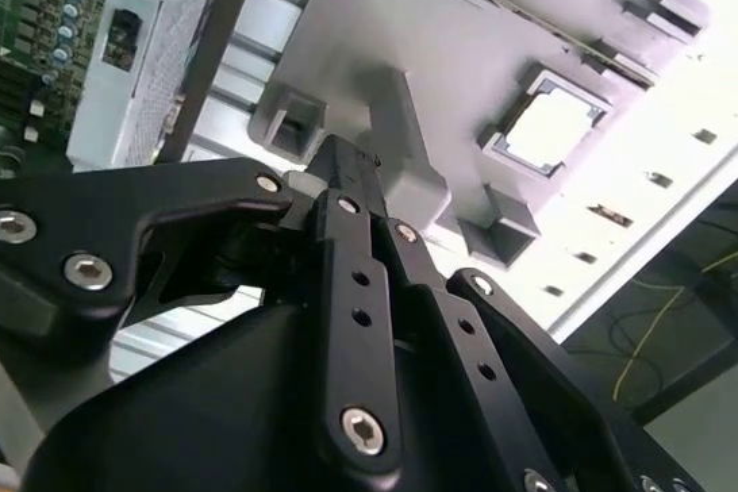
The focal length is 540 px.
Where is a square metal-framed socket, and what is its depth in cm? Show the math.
Pixel: (538, 135)
Endpoints: (510, 167), (576, 84)
Apparent size = √((576 − 510)² + (167 − 84)²) = 106 px
True size ≈ 6.5 cm
Distance from the camera = focal length × true size ÷ apparent size = 540 × 6.5 ÷ 106 = 33.1 cm
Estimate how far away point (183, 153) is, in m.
0.368
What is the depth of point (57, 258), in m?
0.072
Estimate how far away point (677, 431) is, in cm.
168.3
